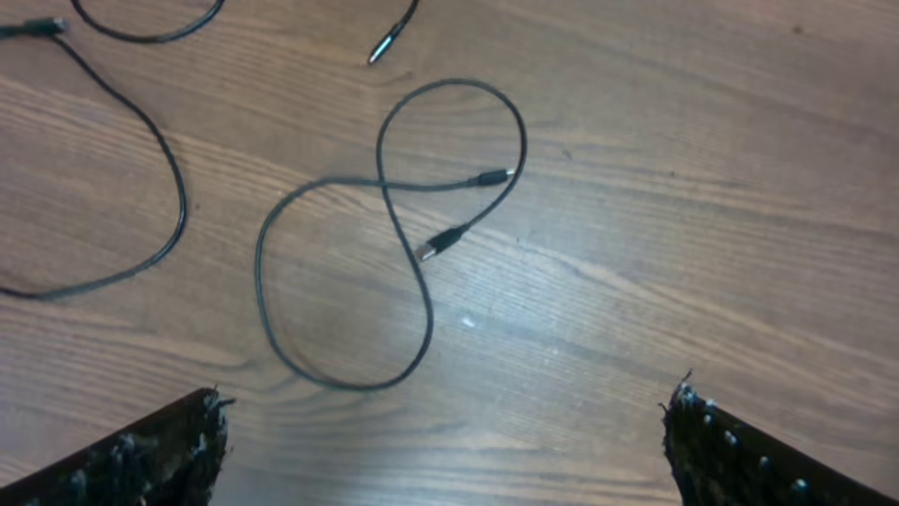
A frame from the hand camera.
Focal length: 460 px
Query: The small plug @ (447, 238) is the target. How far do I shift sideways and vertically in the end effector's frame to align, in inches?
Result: It's 0.1 in to the left and 3.5 in down in the gripper's frame.
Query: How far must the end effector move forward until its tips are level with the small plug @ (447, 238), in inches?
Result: Looks like 11.3 in.
